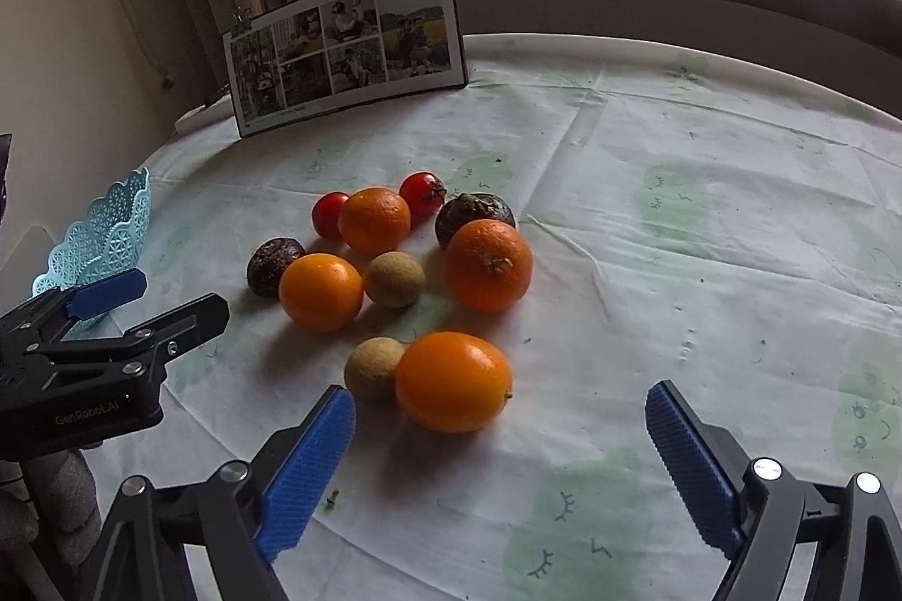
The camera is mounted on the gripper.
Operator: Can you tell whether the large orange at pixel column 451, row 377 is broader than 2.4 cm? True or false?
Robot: True
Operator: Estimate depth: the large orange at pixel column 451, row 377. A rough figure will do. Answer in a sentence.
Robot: Seen from the camera, the large orange at pixel column 451, row 377 lies at a depth of 13 cm.
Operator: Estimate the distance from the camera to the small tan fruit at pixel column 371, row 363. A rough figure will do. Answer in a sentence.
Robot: The small tan fruit at pixel column 371, row 363 lies at roughly 15 cm from the camera.
